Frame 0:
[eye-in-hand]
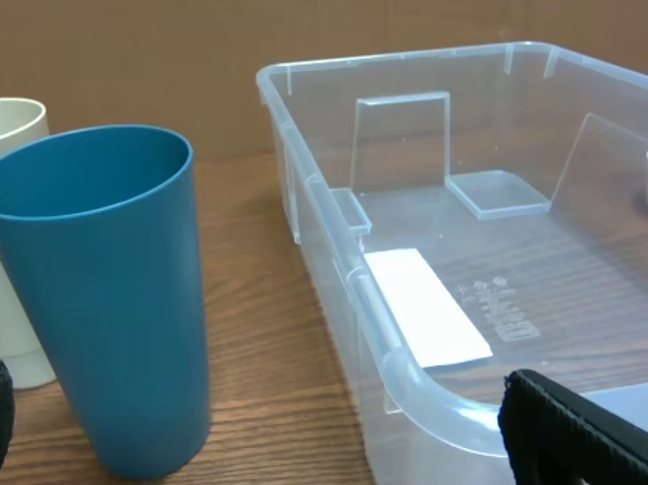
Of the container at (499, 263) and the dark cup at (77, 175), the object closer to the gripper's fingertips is the dark cup.
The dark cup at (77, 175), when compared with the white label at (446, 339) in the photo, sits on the left.
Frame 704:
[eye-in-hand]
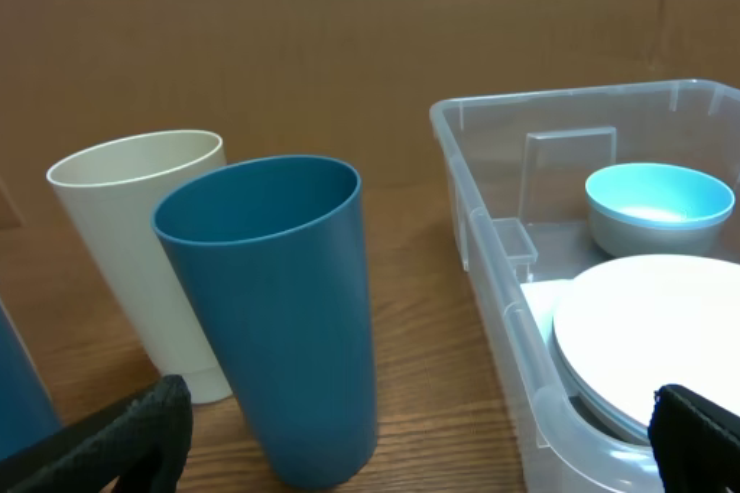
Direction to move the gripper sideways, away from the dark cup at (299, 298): right.
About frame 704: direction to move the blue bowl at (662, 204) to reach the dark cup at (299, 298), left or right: left
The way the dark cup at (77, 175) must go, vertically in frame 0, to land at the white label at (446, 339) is down.
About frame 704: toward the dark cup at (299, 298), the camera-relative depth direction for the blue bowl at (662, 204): closer
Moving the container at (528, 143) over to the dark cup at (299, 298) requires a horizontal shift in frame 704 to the left.
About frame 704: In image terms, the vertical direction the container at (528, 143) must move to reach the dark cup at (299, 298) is down.
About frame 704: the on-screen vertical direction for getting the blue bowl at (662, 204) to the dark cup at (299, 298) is down
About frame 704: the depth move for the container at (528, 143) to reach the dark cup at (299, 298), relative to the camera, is closer
